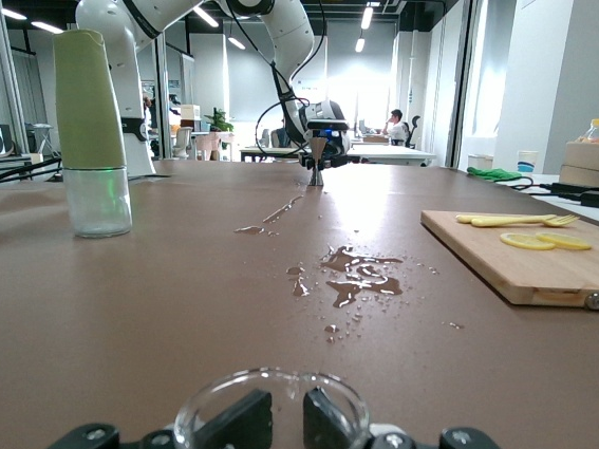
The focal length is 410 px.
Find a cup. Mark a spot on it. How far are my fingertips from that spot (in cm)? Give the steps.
Where the fingertips would meet: pixel (291, 404), depth ≈ 16.4 cm
Cup: pixel (267, 435), depth ≈ 14.2 cm
Ahead = object depth − fingertip depth = 14.2 − 16.4 = -2.2 cm
Right of the fingertips ≈ -0.7 cm
Down from the fingertips ≈ 0.3 cm
Distance = √(ahead² + right² + down²) = √((-2.2)² + (-0.7)² + 0.3²) = 2.3 cm
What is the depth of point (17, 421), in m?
0.191
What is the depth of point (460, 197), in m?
0.913
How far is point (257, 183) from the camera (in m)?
1.033
